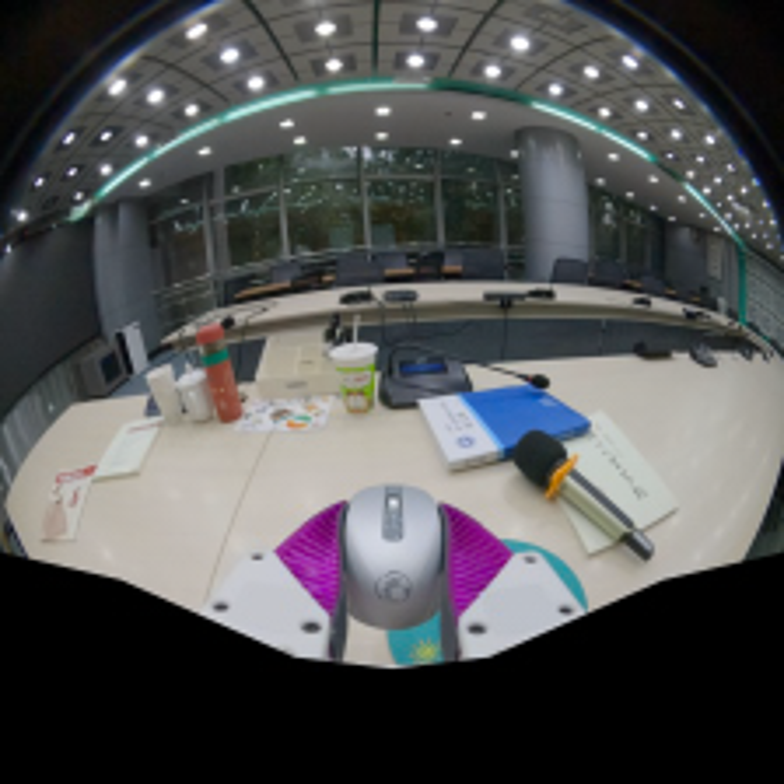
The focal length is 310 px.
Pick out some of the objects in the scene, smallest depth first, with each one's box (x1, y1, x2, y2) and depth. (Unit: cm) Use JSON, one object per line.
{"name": "teal mouse pad", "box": [388, 539, 588, 665], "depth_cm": 22.1}
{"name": "black conference microphone", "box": [514, 430, 654, 560], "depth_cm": 37.3}
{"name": "pale green notepad", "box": [560, 413, 676, 553], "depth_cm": 42.5}
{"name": "blue and white book", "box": [420, 385, 592, 469], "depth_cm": 52.1}
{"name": "green and white cup", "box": [329, 343, 378, 413], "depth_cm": 57.5}
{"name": "red bottle", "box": [196, 322, 242, 424], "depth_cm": 60.1}
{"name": "sticker sheet", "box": [234, 396, 332, 434], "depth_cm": 66.6}
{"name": "beige box", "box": [256, 329, 340, 399], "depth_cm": 73.7}

